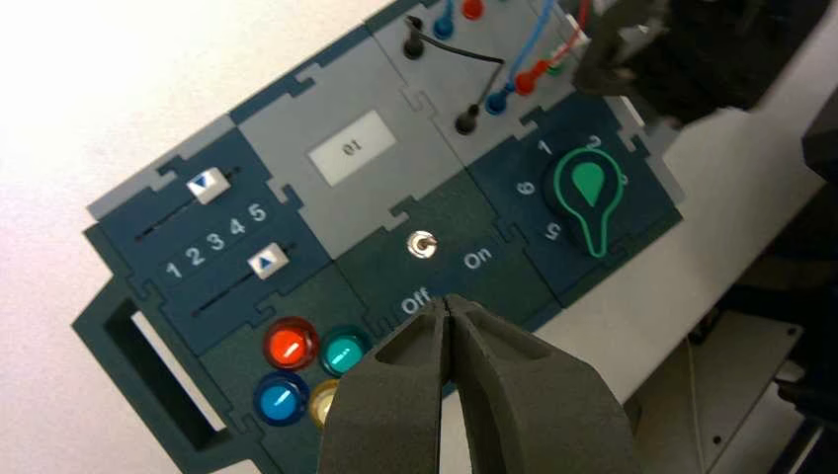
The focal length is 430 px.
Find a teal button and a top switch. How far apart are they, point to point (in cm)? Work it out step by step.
Teal button: at (344, 351), depth: about 25.4 cm
Top switch: at (208, 185), depth: about 24.1 cm
Offset across the image: about 12.3 cm
Depth offset = 25.4 - 24.1 = 1.3 cm
Total distance = sqrt(offset across the image^2 + depth offset^2) = sqrt(12.3^2 + 1.3^2) = 12.4 cm
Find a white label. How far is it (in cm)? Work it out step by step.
Position in the image: (347, 150)
Edge pixels: (319, 170), (385, 125)
Span in pixels = sqrt((385 - 319)^2 + (170 - 125)^2) = 80 px
Actual span: about 4.9 cm
Depth = focal length * actual span / span in pixels = 430 * 4.9 / 80 = 26.3 cm
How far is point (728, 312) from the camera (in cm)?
53.9
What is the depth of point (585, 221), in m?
0.25
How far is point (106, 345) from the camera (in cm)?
25.1
